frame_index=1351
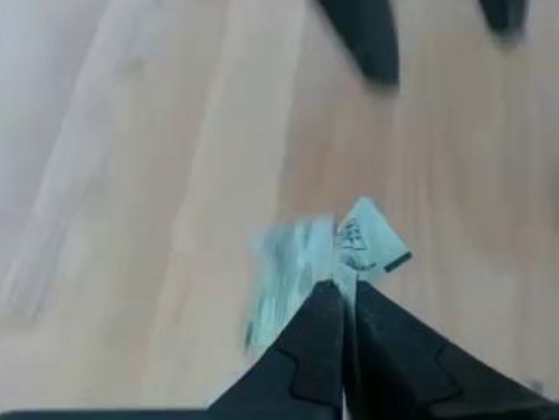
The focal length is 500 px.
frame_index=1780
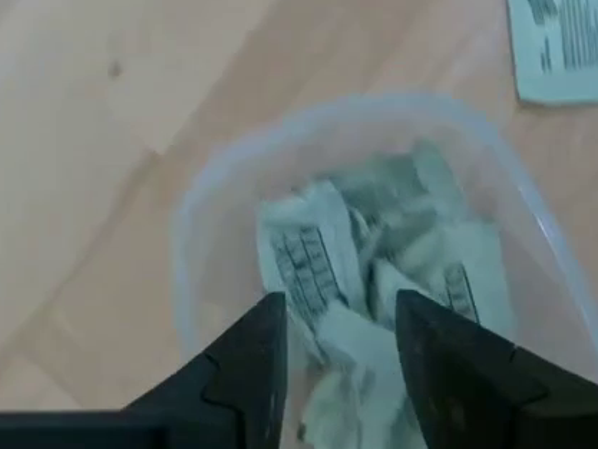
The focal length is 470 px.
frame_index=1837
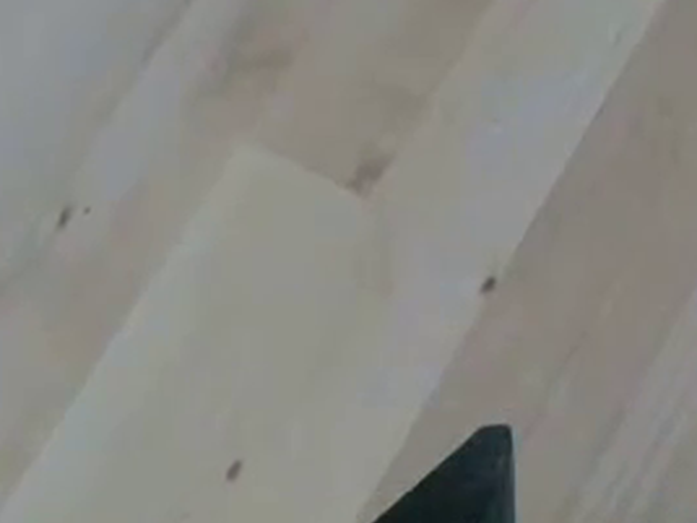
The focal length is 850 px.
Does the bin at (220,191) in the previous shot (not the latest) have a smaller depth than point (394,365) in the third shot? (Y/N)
Y
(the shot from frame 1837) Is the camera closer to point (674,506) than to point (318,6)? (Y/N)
Y
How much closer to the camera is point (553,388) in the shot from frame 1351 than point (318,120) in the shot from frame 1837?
0.112 m
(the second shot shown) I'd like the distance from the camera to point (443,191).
Approximately 0.137 m
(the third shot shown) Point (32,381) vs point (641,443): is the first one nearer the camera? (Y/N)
N
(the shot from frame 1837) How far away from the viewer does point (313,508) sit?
Approximately 0.222 m
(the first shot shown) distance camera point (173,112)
Approximately 0.259 m
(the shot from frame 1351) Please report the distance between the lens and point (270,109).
Approximately 0.236 m
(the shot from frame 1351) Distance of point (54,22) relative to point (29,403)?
Approximately 0.247 m
